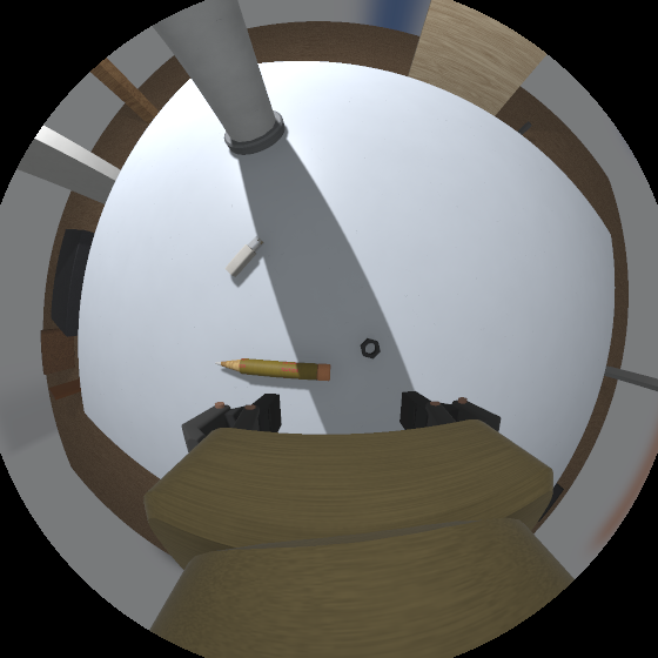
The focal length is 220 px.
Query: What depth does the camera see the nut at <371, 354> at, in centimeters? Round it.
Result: 23
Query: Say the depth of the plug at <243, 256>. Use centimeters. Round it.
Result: 22
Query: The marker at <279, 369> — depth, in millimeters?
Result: 225
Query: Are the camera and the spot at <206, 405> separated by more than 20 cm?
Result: yes
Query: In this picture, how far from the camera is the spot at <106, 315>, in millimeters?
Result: 248
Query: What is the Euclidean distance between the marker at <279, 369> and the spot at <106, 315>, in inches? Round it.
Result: 14
